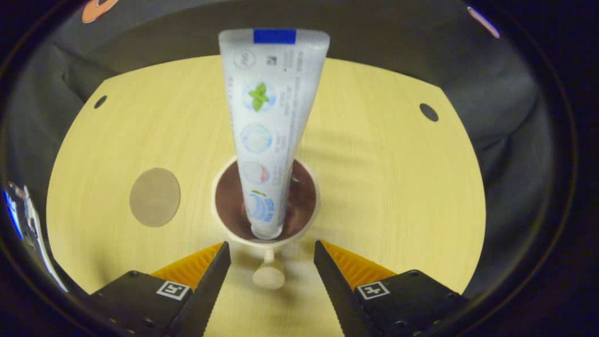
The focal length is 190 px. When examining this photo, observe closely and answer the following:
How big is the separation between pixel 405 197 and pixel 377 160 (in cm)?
7.6

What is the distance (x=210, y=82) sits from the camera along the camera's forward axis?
28.4 centimetres

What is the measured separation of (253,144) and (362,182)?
0.643 ft

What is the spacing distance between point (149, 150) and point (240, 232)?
0.232 metres

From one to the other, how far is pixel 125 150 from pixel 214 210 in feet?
0.889

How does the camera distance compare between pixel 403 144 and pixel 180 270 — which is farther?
pixel 403 144

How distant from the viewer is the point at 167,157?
218mm

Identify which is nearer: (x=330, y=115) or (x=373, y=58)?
(x=330, y=115)

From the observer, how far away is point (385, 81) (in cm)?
33.6

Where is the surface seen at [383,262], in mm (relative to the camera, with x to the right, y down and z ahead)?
(118, 142, 198)

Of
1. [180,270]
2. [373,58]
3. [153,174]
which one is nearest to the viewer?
[180,270]

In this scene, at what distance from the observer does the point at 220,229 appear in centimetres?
19.4

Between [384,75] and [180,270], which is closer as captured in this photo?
[180,270]

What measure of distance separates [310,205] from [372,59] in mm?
413

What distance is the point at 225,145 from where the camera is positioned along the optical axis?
9.34 inches

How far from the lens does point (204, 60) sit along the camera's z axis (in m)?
0.314

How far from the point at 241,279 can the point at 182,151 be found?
0.699 ft

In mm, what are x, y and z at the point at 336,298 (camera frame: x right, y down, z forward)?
(26, 90, 83)

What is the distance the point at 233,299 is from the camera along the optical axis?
0.524 feet

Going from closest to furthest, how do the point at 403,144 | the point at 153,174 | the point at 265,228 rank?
the point at 265,228 < the point at 153,174 < the point at 403,144

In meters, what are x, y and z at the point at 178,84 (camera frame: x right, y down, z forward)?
(-0.240, -0.198, 0.277)

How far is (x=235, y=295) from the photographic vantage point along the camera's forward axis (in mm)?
163

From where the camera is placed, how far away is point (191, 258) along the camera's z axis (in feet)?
0.324
